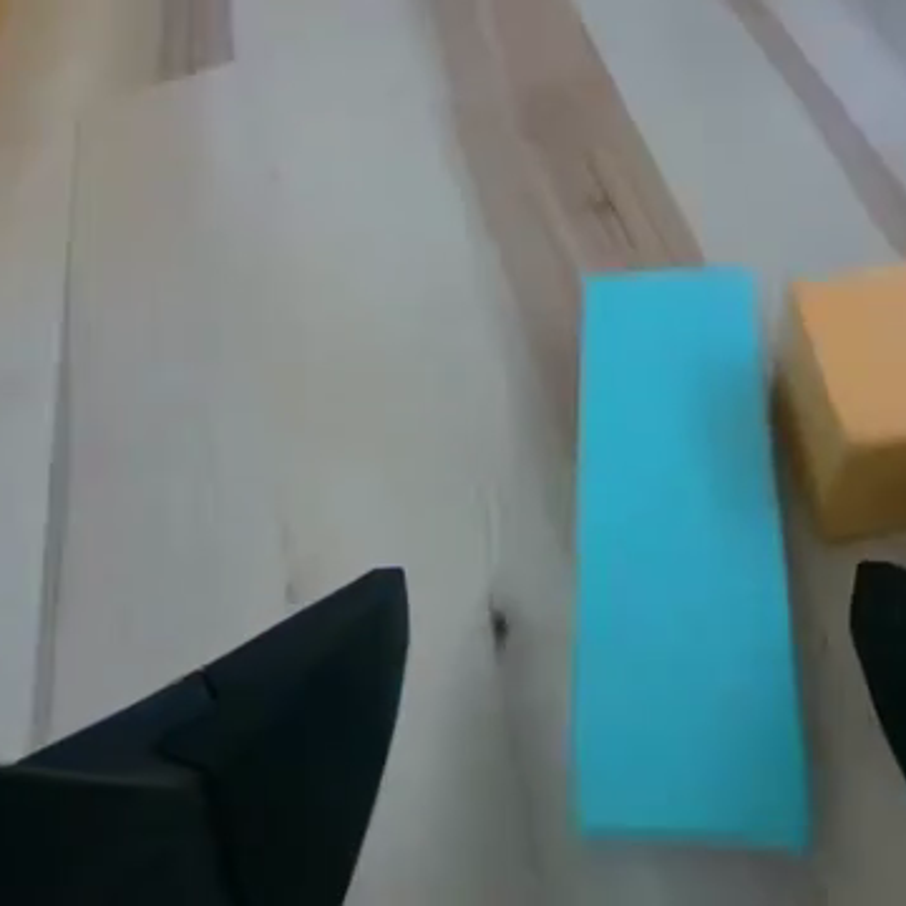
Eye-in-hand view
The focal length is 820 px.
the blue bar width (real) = 2.9 cm
